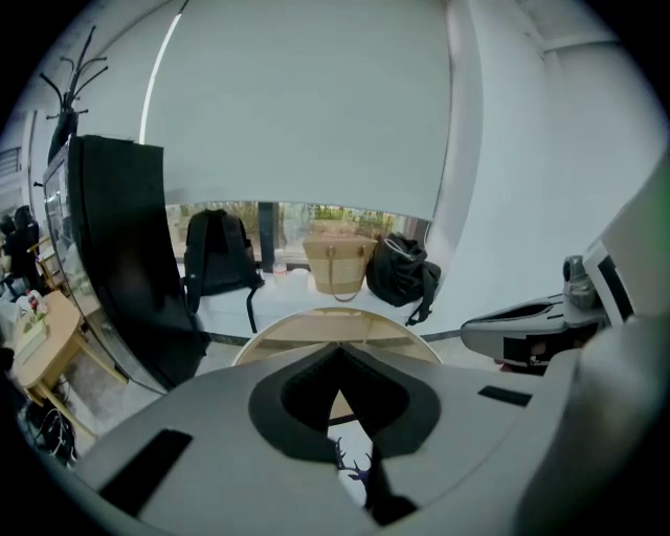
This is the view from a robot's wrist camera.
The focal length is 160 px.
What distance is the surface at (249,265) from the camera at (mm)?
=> approx. 675 mm
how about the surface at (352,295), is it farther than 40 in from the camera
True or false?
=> false
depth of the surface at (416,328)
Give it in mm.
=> approx. 897 mm
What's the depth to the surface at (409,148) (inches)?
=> approx. 25 in
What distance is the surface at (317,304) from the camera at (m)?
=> approx. 0.72 m
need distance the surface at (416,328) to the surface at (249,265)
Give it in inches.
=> approx. 40 in
